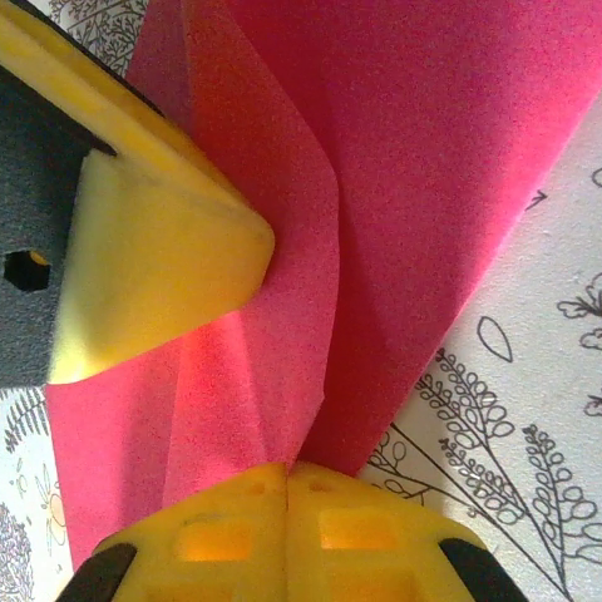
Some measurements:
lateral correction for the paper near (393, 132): Right 1.6 centimeters.
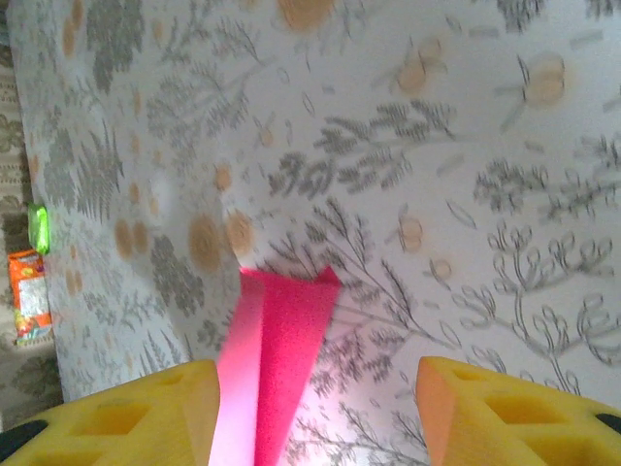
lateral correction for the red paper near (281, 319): Left 1.7 centimeters.
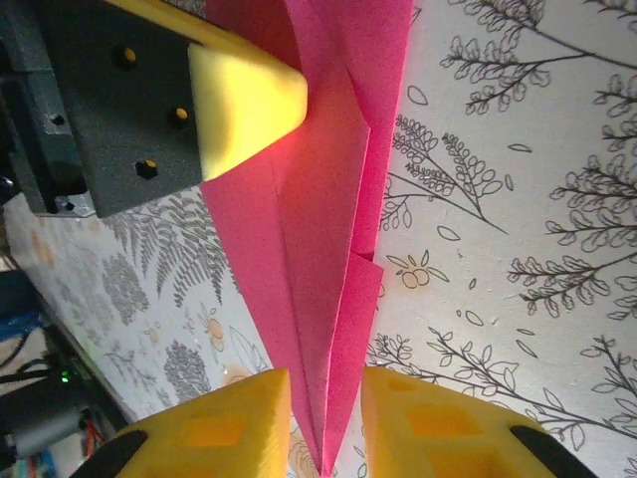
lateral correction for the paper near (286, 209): Left 1.4 centimeters.
